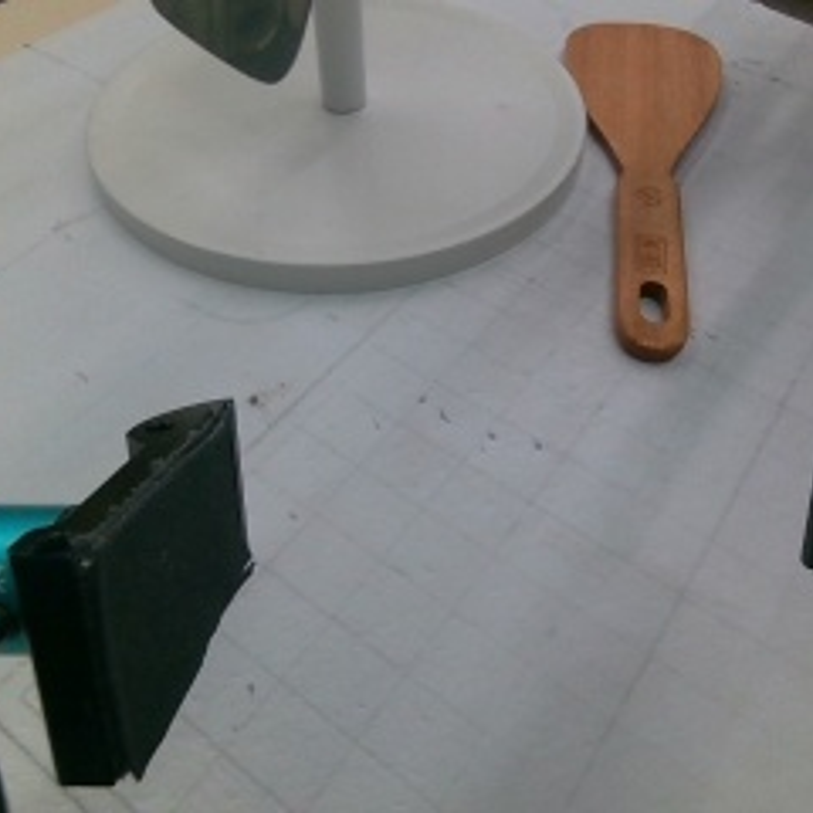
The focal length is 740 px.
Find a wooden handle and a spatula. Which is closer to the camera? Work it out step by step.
Wooden handle: at (652, 279), depth ≈ 25.8 cm
Spatula: at (645, 69), depth ≈ 34.6 cm
Comparison: 25.8 < 34.6
Answer: wooden handle
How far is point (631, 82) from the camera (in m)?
0.34
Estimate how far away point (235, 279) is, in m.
0.26
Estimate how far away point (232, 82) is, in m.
0.32
